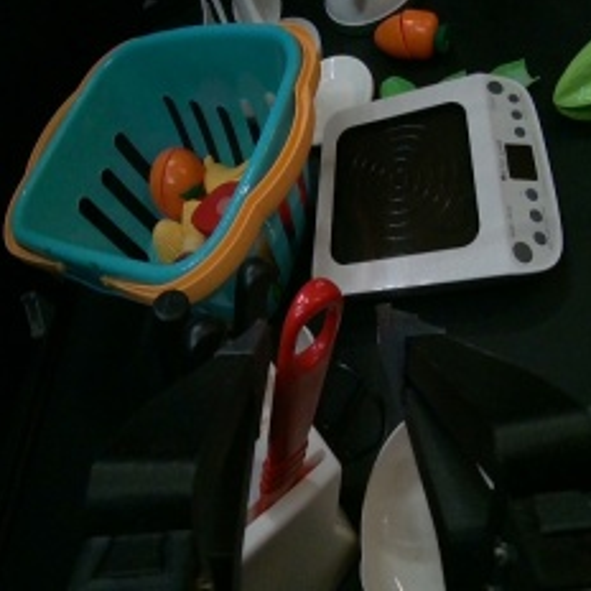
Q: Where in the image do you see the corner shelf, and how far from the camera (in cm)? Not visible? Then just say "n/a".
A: n/a
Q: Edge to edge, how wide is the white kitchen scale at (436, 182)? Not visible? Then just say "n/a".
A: 17.9cm
